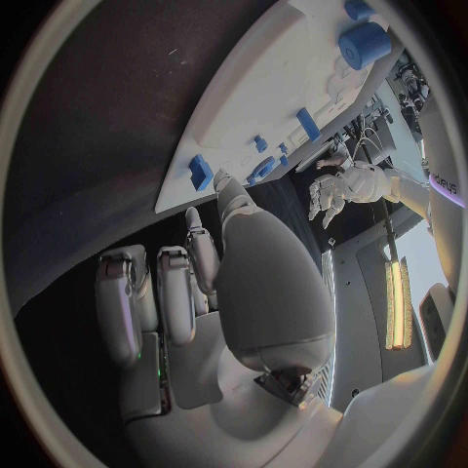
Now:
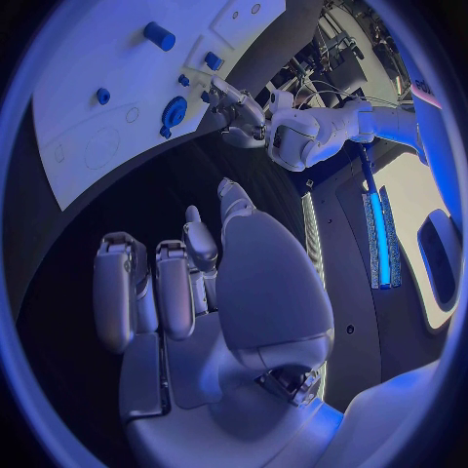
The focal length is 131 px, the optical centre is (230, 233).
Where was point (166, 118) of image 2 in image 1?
[258, 170]
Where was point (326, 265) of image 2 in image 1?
[339, 326]
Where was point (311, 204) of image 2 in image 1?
[331, 262]
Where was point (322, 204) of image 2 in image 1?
[342, 265]
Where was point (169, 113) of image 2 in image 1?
[262, 167]
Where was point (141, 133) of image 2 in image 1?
[239, 175]
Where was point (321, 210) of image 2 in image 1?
[340, 270]
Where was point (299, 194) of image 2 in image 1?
[320, 250]
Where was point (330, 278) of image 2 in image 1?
[342, 338]
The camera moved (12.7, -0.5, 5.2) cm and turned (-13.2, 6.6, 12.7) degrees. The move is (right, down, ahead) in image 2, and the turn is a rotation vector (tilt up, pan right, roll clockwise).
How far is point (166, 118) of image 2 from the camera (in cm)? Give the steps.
Match in image 1: (258, 170)
Lens distortion: too large to triangulate
Depth by eye ≈ 20.0 cm
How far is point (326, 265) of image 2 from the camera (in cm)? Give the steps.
Match in image 1: (339, 326)
Lens distortion: too large to triangulate
Depth by eye ≈ 135.0 cm
